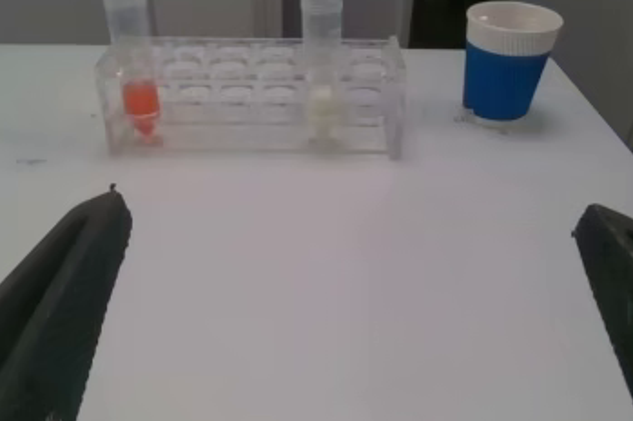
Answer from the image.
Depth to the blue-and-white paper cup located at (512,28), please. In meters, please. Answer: about 0.513m
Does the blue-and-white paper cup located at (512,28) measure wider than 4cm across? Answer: yes
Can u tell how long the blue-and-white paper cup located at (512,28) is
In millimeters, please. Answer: about 102mm
